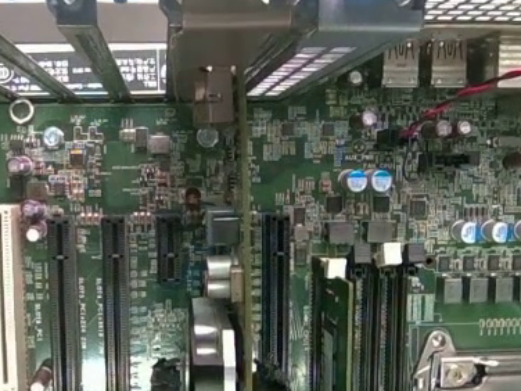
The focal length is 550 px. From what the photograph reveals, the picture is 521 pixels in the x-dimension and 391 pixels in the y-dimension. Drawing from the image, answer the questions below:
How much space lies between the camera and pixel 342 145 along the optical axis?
0.218 metres

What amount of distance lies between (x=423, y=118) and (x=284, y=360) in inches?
4.14

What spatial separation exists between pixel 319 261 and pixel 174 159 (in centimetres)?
6.7

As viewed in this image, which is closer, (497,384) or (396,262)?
(396,262)

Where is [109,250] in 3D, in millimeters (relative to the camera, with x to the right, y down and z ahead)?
(-58, 21, 204)

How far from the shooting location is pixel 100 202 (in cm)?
20.3

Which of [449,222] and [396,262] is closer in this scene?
[396,262]

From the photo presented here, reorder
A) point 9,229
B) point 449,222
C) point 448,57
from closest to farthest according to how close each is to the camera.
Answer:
1. point 9,229
2. point 448,57
3. point 449,222

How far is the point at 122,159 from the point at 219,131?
0.039 metres

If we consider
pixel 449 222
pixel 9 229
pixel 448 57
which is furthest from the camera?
pixel 449 222

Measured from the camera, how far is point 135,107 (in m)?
0.204

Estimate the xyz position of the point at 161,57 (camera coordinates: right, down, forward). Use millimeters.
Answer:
(-38, -52, 205)

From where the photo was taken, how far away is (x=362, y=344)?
0.221 m

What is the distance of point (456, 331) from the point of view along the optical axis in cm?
22.8

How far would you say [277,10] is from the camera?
0.338ft

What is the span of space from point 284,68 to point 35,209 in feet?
0.349

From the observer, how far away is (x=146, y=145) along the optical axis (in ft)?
0.673

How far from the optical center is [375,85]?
8.34 inches

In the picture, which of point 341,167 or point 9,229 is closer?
point 9,229

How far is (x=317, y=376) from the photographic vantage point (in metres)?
0.219

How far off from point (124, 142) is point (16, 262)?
0.061 meters

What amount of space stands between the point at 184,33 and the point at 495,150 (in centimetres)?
16.4

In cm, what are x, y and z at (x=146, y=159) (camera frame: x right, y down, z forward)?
(-4.4, -1.3, 20.5)
